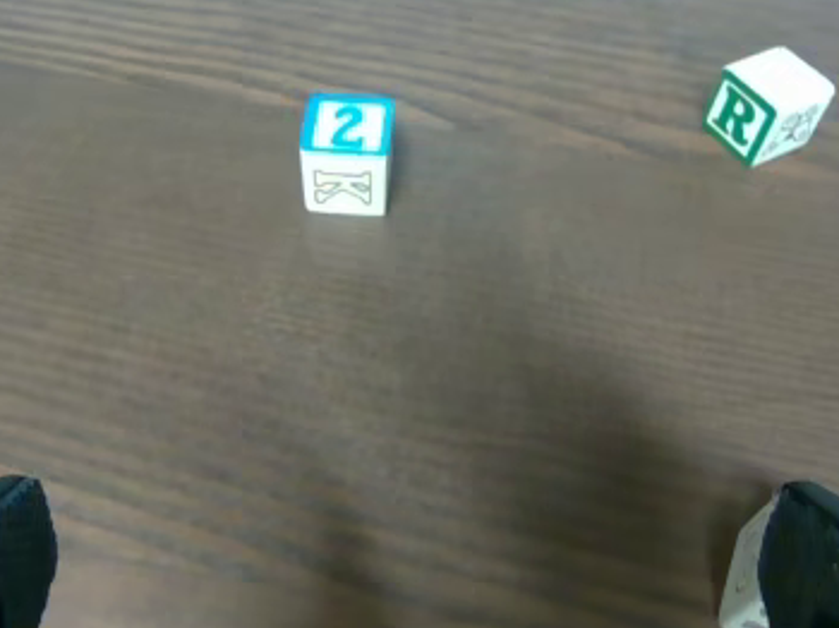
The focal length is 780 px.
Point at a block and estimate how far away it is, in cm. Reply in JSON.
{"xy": [770, 101], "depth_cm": 28.1}
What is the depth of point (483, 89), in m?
0.325
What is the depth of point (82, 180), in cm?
28.6
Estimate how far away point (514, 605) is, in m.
0.199
